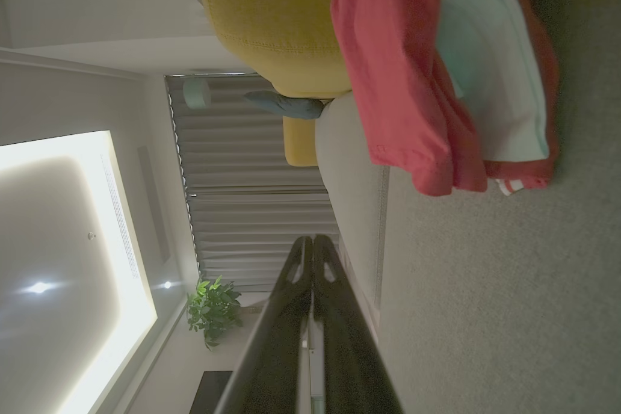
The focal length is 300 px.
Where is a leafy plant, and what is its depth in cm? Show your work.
Pixel: (214, 308)
Edge pixels: (189, 328), (234, 289)
Size in the image = √((234 - 189)² + (328 - 289)²) = 60 px
Real size ≈ 74.1 cm
Distance from the camera = focal length × real size / size in the image = 300 × 74.1 / 60 = 370.5 cm
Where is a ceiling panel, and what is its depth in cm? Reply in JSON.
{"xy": [33, 269], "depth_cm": 212.9}
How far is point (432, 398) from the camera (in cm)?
27.5
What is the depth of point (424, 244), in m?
0.279
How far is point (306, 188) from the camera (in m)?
3.975
